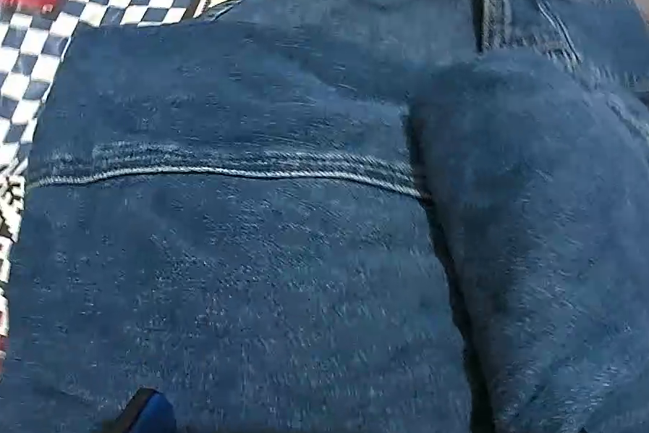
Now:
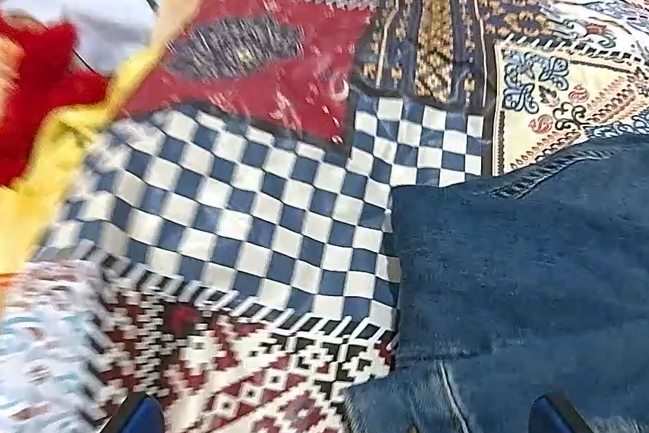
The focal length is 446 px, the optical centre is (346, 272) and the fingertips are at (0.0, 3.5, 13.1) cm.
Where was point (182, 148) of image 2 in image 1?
out of view
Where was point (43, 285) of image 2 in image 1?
out of view
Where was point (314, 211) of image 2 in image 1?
[15, 73]
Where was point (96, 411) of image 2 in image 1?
out of view
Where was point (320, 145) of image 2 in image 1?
[31, 15]
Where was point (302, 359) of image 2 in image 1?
out of view
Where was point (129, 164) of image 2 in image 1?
out of view
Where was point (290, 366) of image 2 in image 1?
out of view
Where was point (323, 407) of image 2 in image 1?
out of view
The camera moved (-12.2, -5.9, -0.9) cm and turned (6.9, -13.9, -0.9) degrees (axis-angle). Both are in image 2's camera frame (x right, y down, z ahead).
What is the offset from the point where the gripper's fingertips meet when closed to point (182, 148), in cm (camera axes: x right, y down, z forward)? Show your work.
Match in image 1: out of view, so can't triangulate
Depth: about 21.9 cm
Right of the camera: about -8.7 cm
Down from the camera: about -6.6 cm
From the fingertips = (right, down, depth) - fingertips = (-8.7, -6.6, 21.9) - (0.0, 3.5, 13.1) = (-8.7, -10.1, 8.8) cm
Would the fingertips close on that exact spot? no
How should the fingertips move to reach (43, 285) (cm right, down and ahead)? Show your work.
Match in image 1: out of view, so can't triangulate
Depth: about 16.3 cm
Right of the camera: about -13.3 cm
Down from the camera: about 0.6 cm
From the fingertips = (right, down, depth) - fingertips = (-13.3, 0.6, 16.3) - (0.0, 3.5, 13.1) = (-13.3, -2.9, 3.2) cm
Would the fingertips close on that exact spot? no
